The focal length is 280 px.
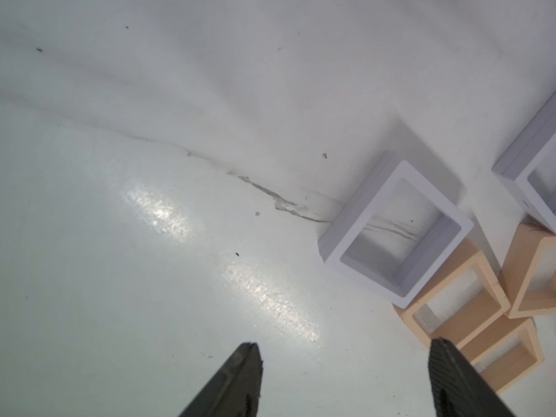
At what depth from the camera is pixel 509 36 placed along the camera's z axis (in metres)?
0.129

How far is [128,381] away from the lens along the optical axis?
0.658ft

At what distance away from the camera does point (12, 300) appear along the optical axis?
17.0cm

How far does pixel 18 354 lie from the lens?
0.183 metres

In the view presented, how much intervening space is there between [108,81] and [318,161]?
98mm

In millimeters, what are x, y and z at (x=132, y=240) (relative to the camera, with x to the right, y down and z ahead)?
(-71, 15, 162)

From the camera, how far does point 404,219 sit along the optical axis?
0.563ft

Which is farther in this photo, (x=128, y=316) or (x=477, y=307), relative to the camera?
(x=477, y=307)

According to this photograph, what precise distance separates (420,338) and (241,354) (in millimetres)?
168

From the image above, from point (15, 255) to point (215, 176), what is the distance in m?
0.096

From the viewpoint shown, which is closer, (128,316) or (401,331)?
(128,316)

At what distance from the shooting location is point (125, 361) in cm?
19.4

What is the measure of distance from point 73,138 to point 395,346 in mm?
240

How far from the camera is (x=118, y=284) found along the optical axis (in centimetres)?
17.2

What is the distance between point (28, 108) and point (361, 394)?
274mm

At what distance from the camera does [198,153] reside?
0.146m

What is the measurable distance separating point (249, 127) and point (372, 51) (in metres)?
0.071

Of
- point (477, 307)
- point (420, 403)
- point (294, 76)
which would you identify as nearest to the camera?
point (294, 76)

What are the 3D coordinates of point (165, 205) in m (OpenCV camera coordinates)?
(-0.054, -0.002, 0.156)

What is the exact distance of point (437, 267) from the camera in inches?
6.67

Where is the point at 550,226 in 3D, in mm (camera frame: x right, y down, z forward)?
(193, 13, 164)

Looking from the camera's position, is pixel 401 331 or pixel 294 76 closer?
pixel 294 76

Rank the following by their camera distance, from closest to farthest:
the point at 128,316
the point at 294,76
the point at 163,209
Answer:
1. the point at 294,76
2. the point at 163,209
3. the point at 128,316
